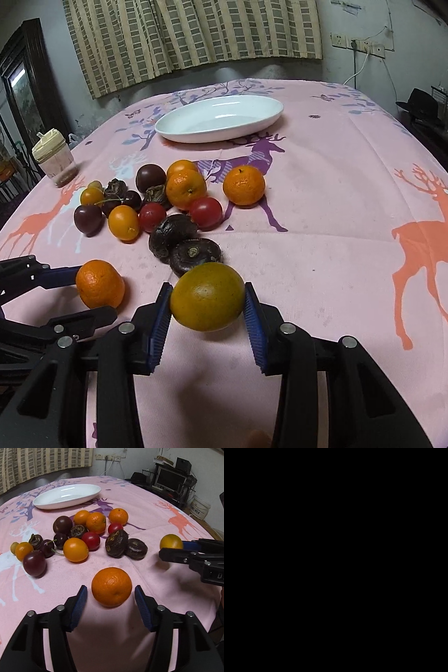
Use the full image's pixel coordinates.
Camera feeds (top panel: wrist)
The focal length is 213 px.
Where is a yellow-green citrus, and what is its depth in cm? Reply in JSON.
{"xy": [207, 295], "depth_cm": 9.7}
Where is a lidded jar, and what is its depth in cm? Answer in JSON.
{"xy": [54, 158], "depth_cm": 33.7}
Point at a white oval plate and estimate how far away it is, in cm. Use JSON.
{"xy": [219, 117], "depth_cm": 40.7}
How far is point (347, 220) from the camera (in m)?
0.17
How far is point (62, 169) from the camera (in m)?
0.36
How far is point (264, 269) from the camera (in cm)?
16.1
